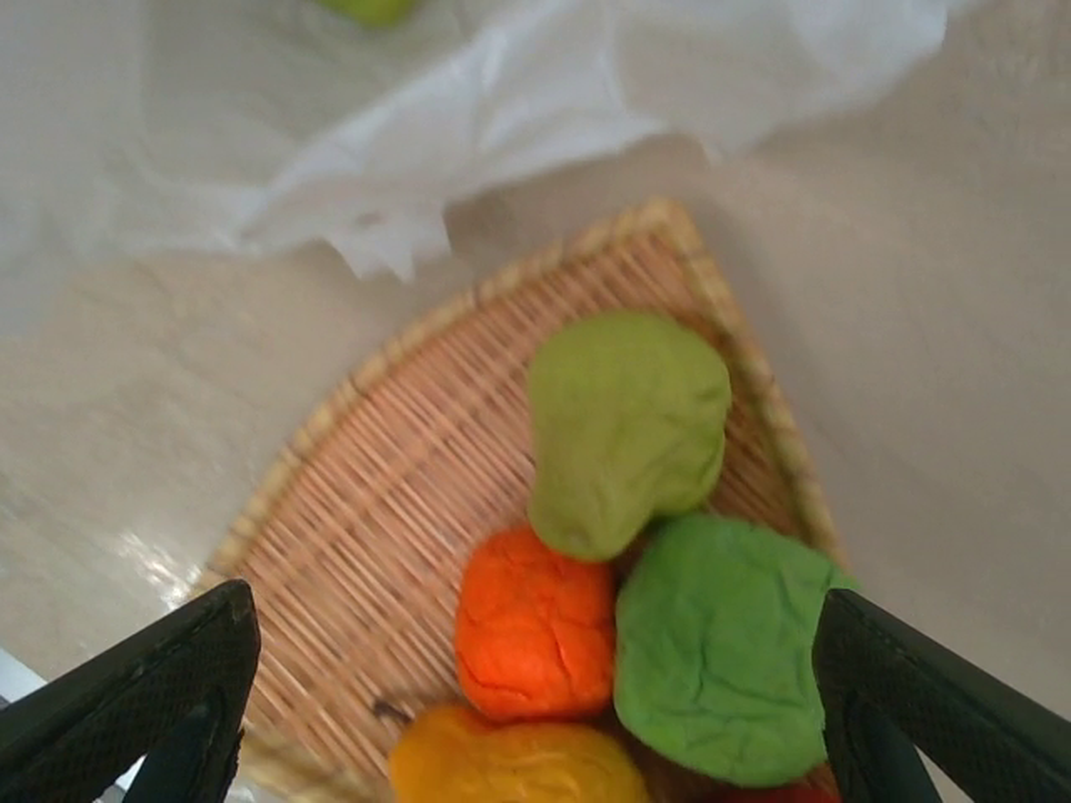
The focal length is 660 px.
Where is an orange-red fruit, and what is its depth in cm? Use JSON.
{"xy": [536, 623], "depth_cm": 17.7}
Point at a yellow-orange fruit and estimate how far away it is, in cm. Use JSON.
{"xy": [509, 763], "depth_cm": 16.3}
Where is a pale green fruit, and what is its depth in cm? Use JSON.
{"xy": [628, 427], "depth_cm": 17.3}
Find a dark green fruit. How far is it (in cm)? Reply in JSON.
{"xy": [720, 644], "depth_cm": 15.4}
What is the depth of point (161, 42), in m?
0.276
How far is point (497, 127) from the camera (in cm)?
19.4
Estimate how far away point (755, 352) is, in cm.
21.4
